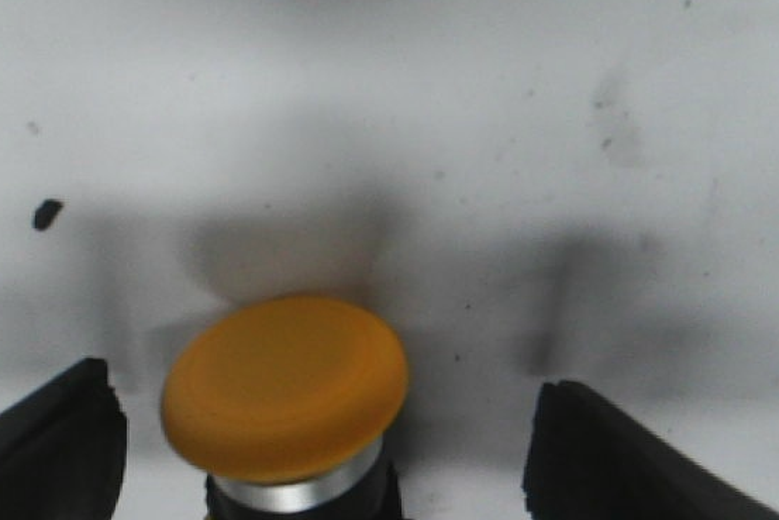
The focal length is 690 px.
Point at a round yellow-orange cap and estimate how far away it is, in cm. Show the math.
Location: (286, 388)
Endpoints: (164, 420), (404, 360)
Apparent span = sqrt((404 - 164)^2 + (420 - 360)^2) = 247 px
True span: about 3.7 cm
Depth = focal length * true span / apparent span = 690 * 3.7 / 247 = 10.3 cm
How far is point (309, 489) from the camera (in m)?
0.101
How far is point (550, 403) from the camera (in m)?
0.106
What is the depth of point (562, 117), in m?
0.110
